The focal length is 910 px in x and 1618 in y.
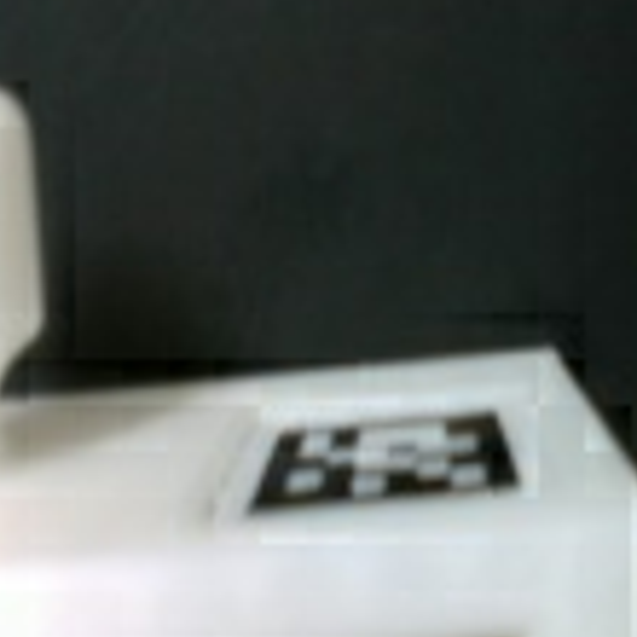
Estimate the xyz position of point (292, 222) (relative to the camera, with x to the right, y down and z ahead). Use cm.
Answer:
(-0.3, -0.6, 10.1)

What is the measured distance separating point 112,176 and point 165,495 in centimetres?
3.6

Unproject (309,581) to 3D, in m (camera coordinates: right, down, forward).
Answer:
(-0.001, 0.010, 0.060)

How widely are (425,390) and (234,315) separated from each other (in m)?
0.023

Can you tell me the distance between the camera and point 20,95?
10.2 cm

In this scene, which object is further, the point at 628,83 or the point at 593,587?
the point at 628,83

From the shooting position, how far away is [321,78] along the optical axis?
0.323ft

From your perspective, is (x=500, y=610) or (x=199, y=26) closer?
(x=500, y=610)

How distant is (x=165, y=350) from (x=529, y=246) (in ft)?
0.132

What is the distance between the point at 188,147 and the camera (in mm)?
101

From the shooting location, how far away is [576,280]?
9.8 centimetres

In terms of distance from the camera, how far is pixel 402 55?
9.8 cm

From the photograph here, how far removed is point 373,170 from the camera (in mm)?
99

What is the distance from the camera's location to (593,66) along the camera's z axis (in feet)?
0.313

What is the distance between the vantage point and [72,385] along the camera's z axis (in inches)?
4.12

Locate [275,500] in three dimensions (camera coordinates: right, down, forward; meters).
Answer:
(-0.003, 0.007, 0.067)

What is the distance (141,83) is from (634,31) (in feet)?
0.172

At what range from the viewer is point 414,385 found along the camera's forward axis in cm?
9.3

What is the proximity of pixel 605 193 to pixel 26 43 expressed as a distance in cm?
6.2

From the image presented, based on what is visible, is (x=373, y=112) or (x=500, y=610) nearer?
(x=500, y=610)
